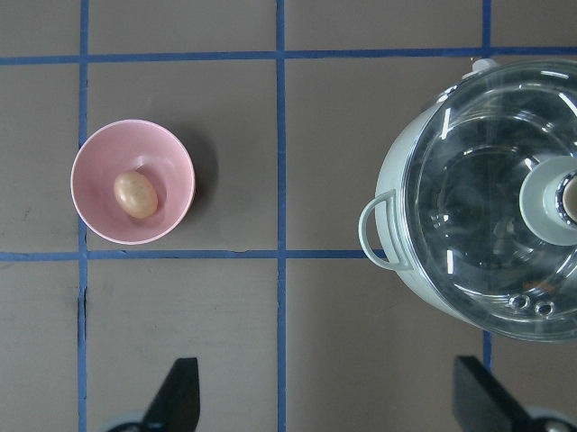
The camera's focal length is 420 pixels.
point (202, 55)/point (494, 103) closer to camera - point (494, 103)
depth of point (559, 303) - 15.2 in
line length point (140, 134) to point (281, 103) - 6.6 in
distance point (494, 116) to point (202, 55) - 13.3 in
